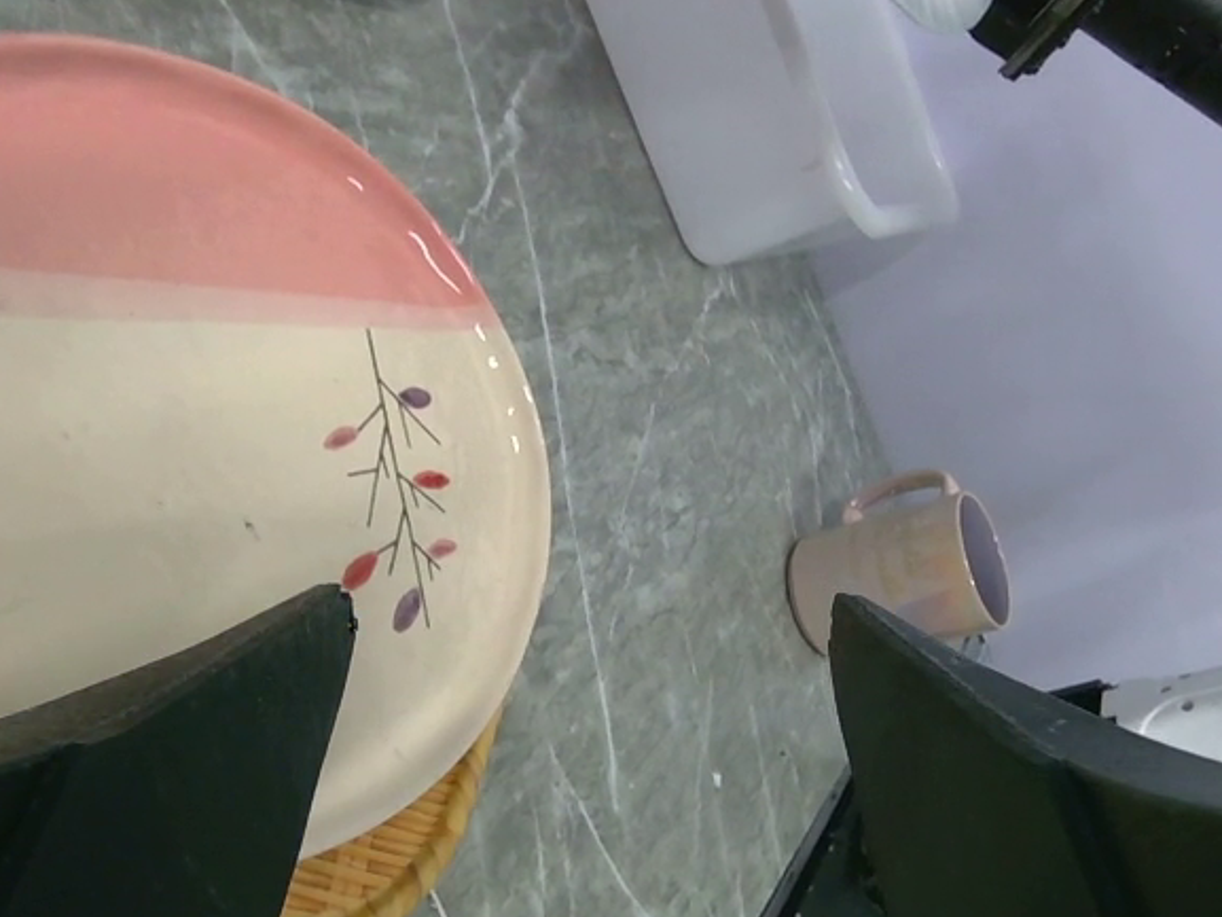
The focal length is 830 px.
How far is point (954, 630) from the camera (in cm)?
49.1
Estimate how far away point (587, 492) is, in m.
0.41
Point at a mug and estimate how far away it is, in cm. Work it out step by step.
Pixel: (928, 562)
Opposite edges: (785, 571), (998, 548)
Size in the image = √((998 − 785)² + (571 − 548)²) = 214 px
Actual size ≈ 13.4 cm
Distance from the camera = focal length × actual size / size in the image = 830 × 13.4 / 214 = 52.0 cm
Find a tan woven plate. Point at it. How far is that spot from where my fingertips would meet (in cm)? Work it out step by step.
Where the fingertips would meet: pixel (588, 608), depth ≈ 14.9 cm
Tan woven plate: pixel (354, 894), depth ≈ 21.9 cm
Forward = object depth − fingertip depth = 21.9 − 14.9 = 7.0 cm
Right of the fingertips ≈ -6.5 cm
Down from the fingertips ≈ 8.5 cm
Straight-line distance = √(forward² + right² + down²) = √(7.0² + (-6.5)² + 8.5²) = 12.8 cm
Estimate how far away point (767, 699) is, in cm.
48.8
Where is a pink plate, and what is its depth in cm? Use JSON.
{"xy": [236, 382], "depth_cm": 21.8}
